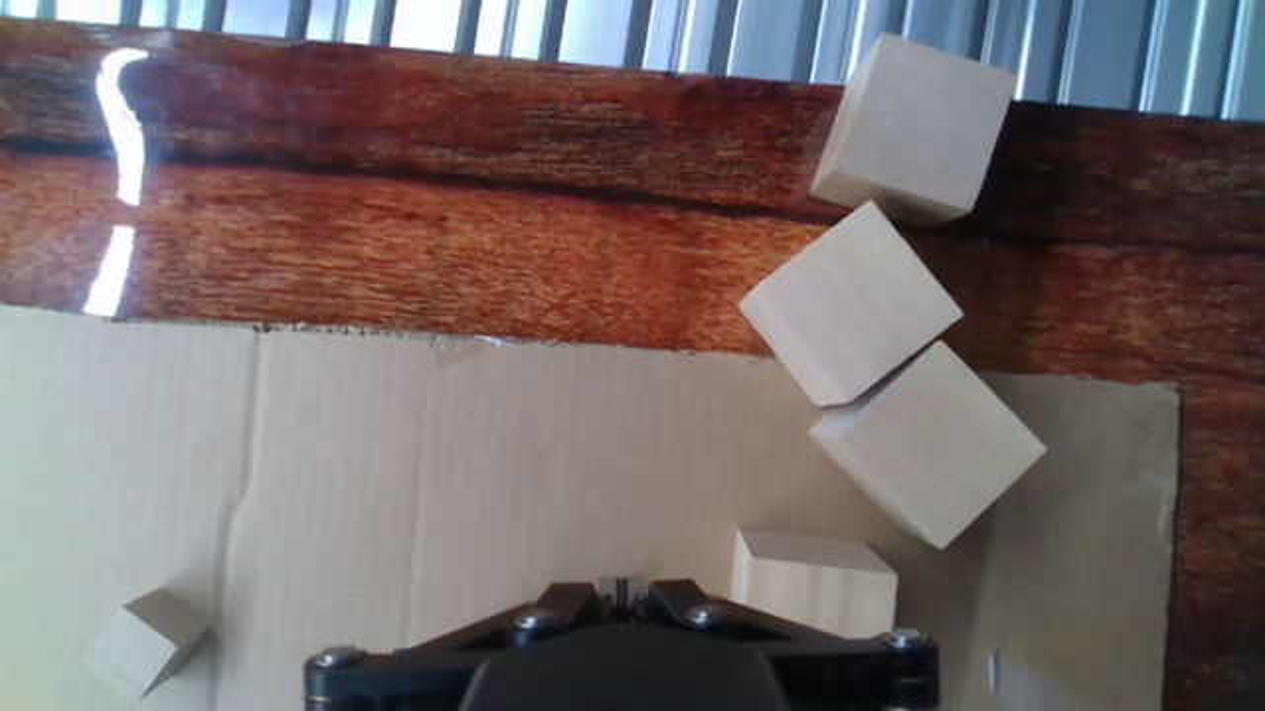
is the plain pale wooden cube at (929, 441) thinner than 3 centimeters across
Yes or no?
No.

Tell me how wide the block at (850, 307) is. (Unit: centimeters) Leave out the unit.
7.3

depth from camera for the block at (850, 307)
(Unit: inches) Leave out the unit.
14.3

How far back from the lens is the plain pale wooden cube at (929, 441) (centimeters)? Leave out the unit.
35.8

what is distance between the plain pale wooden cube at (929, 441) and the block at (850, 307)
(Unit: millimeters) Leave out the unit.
62

